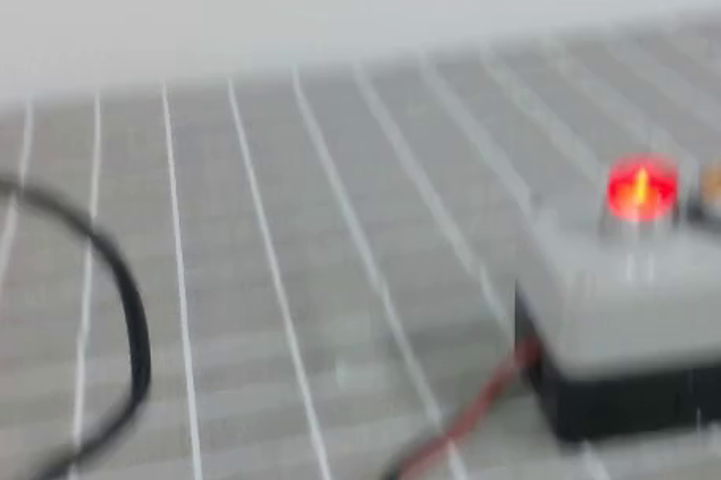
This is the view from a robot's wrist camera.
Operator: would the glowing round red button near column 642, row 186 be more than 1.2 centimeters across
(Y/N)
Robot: Y
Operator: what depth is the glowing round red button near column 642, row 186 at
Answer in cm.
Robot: 33.7 centimeters
